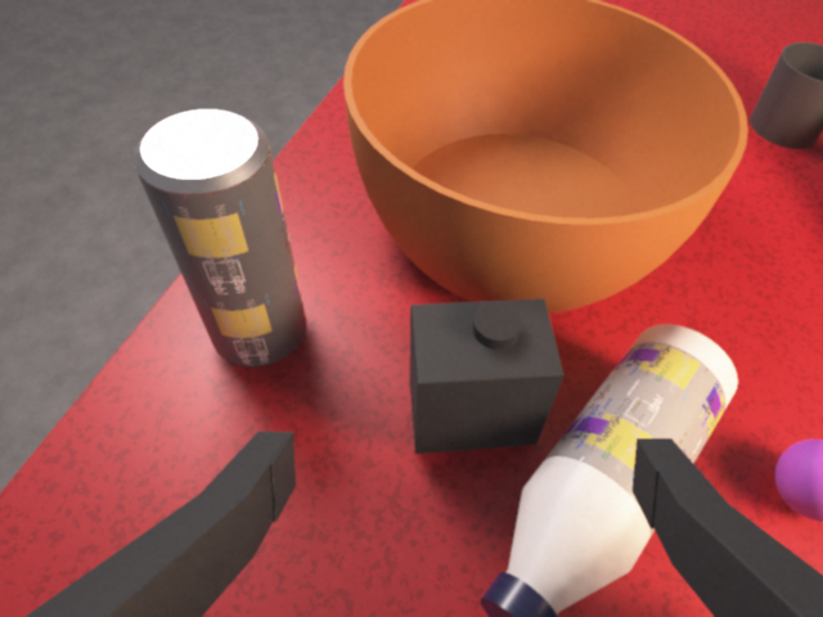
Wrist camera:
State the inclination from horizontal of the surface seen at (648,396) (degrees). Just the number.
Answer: 11
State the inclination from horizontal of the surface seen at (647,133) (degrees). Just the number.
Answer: 73
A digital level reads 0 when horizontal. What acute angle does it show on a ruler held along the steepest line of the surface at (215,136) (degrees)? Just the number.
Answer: 0
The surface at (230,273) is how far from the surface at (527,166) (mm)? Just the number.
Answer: 255
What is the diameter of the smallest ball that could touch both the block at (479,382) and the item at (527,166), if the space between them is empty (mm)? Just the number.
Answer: 19
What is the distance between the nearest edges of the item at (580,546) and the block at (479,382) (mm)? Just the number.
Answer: 11
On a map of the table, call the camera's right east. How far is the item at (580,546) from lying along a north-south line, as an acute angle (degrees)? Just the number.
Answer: 41
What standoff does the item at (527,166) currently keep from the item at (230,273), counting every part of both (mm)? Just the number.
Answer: 51
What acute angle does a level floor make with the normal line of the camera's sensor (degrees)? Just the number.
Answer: 52
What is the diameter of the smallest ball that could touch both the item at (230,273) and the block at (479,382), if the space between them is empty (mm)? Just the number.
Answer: 66
